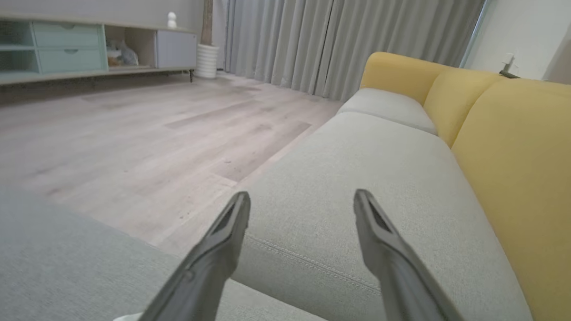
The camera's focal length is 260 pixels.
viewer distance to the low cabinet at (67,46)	1.7 m.
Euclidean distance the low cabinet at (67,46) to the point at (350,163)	2.0 m.
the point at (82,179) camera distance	1.0 m.
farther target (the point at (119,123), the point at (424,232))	The point at (119,123).
